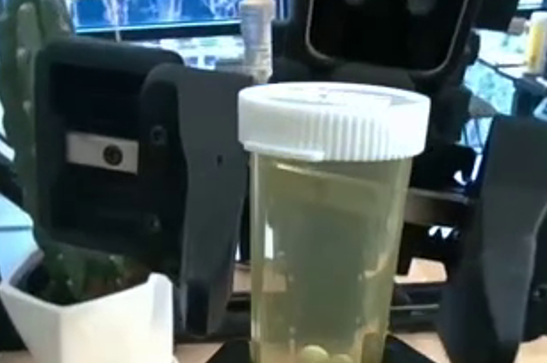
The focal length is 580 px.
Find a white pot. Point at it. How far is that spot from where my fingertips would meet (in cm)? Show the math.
Where the fingertips would meet: at (313, 359), depth: about 10.9 cm
White pot: at (98, 340), depth: about 46.2 cm
Ahead = object depth - fingertip depth = 46.2 - 10.9 = 35.3 cm
Right of the fingertips: about -13.8 cm
Down from the fingertips: about 4.5 cm
Total distance = sqrt(ahead^2 + right^2 + down^2) = sqrt(35.3^2 + (-13.8)^2 + 4.5^2) = 38.2 cm
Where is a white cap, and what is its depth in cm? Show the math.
Position in the image: (309, 120)
Opposite edges: (239, 121), (428, 121)
Apparent span = 428 - 239 = 189 px
True span: about 2.7 cm
Depth = focal length * true span / apparent span = 580 * 2.7 / 189 = 8.3 cm
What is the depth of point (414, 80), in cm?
16.5
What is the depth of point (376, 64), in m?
0.17
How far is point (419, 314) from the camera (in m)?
0.63
